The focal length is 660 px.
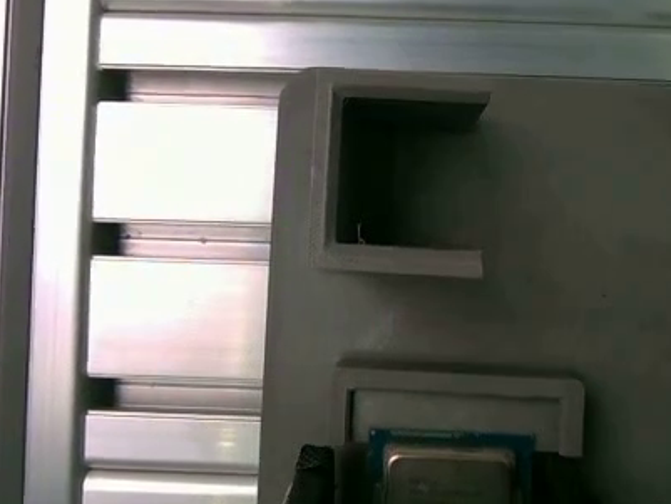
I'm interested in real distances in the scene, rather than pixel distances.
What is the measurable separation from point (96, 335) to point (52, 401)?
0.067 ft

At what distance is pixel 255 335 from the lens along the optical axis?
0.174 meters

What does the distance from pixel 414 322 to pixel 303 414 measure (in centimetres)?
3.5

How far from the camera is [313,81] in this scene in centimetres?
16.6

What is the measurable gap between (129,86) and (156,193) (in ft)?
0.098

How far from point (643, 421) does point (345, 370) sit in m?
0.075

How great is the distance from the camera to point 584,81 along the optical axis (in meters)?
0.164

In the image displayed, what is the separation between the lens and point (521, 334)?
0.161m

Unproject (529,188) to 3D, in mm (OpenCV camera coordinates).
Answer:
(48, -16, 160)

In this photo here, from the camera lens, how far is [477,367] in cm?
16.2

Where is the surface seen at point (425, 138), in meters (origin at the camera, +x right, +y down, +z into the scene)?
(0.022, -0.028, 0.162)

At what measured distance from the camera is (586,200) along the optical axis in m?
0.158

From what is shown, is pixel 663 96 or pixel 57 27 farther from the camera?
pixel 57 27

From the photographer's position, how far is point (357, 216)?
0.153 m

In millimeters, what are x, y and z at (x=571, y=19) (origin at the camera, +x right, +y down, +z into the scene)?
(61, -60, 164)

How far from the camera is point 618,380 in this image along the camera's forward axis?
0.159 m

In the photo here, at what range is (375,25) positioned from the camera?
0.552 feet

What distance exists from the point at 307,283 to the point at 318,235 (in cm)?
4.2
